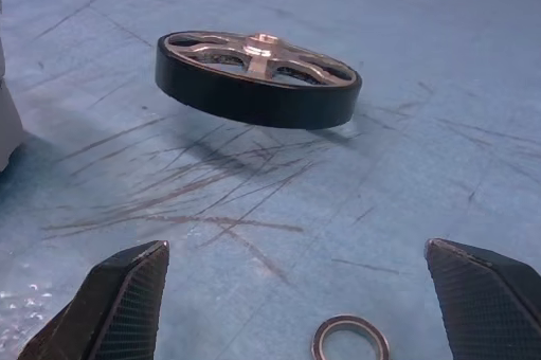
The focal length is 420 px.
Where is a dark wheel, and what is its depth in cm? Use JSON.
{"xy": [258, 79], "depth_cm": 14.3}
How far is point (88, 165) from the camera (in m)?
0.165
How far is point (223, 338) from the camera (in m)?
0.117
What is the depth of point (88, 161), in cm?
16.7
